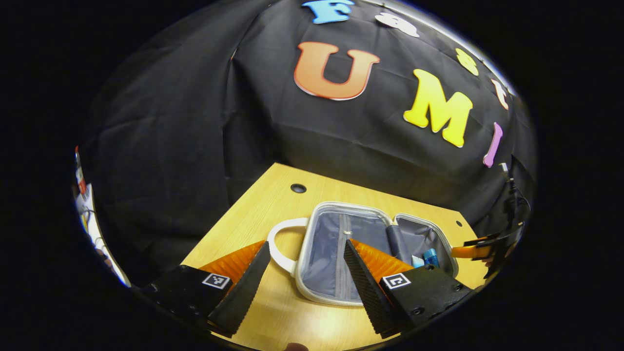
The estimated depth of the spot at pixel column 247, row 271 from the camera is 0.080 meters.
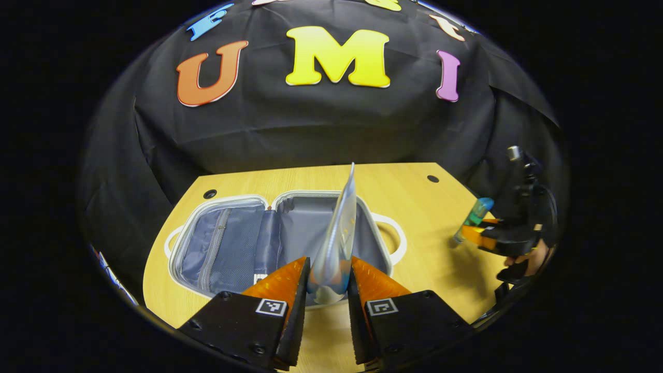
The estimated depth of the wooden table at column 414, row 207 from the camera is 0.423 meters.
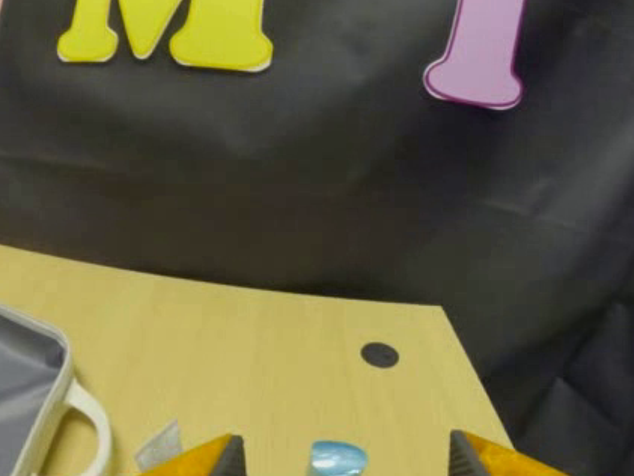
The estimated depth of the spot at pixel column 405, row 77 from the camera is 0.662 meters.
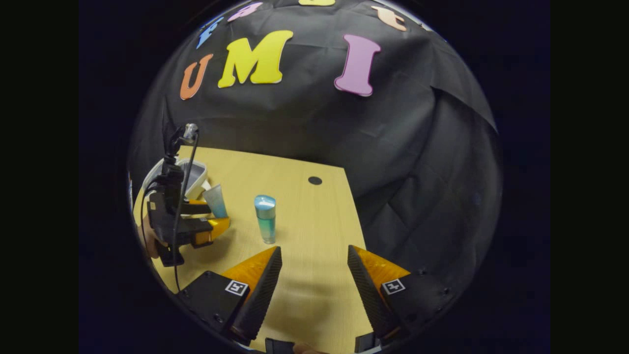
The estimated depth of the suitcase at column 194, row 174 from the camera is 0.459 meters.
